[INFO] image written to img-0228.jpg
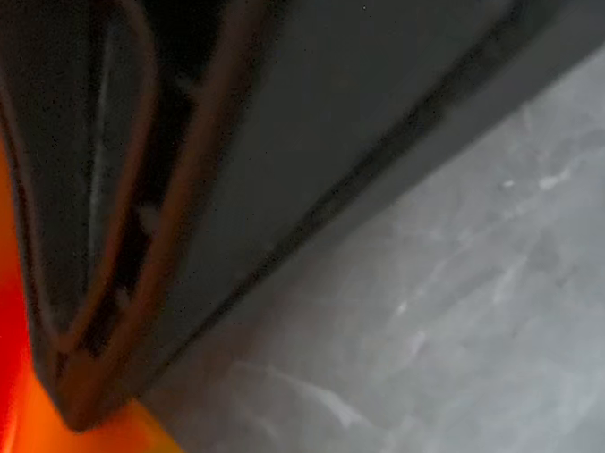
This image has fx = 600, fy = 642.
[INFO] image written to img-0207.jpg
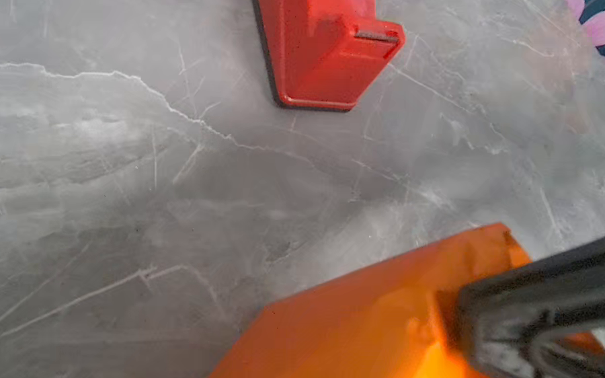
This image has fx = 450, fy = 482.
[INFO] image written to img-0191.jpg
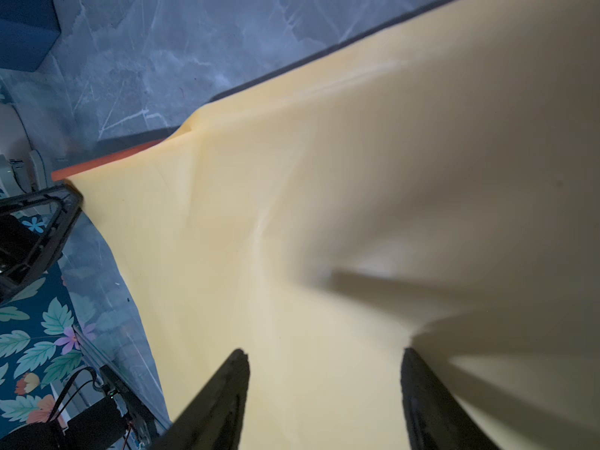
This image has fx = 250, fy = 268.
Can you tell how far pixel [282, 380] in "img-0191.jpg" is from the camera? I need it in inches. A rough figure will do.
6
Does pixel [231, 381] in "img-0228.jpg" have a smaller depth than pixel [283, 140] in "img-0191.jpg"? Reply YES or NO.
NO
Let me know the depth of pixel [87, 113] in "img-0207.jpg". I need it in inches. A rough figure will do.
9
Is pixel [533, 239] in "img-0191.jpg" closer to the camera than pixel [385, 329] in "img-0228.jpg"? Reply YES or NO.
YES
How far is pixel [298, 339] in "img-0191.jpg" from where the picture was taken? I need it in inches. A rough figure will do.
5
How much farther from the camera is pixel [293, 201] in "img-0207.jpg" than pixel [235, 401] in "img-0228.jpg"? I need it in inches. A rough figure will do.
6
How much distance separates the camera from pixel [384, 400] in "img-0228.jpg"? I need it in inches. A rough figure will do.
4
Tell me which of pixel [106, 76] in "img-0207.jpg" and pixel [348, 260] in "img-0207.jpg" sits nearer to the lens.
pixel [106, 76] in "img-0207.jpg"
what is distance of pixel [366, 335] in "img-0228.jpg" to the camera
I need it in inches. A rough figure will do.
5
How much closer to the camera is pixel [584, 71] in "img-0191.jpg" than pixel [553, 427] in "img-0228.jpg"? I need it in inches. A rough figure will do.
2
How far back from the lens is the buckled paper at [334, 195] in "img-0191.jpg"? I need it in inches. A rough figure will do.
4
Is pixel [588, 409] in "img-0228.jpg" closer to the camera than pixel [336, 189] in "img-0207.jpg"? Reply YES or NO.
YES
